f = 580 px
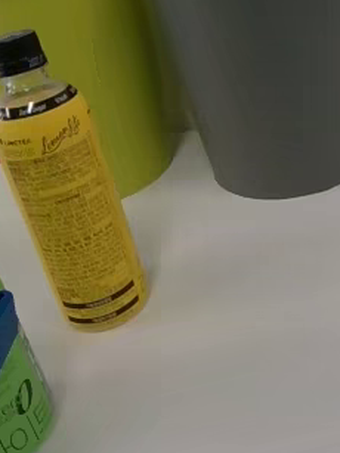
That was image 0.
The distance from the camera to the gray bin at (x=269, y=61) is 43 cm.
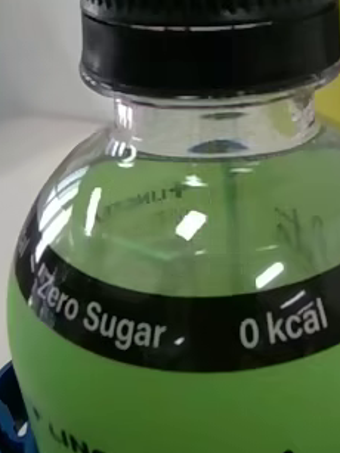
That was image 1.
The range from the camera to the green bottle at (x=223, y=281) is 8 cm.
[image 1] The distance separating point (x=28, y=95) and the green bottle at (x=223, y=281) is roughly 88 cm.
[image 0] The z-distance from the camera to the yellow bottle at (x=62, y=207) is 37 cm.
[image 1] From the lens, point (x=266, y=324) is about 8 cm away.
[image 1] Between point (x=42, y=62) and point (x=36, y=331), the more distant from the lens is point (x=42, y=62).
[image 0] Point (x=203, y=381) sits 36 cm from the camera.
